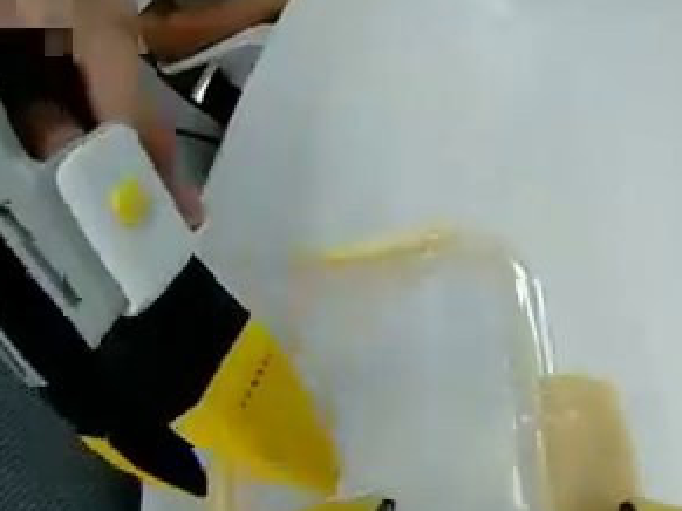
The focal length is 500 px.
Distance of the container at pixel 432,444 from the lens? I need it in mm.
203 mm
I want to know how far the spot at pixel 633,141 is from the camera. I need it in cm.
24.3 cm
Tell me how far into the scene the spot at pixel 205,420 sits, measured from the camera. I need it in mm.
98 mm
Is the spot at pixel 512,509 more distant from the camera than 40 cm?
no
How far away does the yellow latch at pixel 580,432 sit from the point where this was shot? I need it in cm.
17.8 cm
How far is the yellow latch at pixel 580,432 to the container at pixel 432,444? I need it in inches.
2.5 in
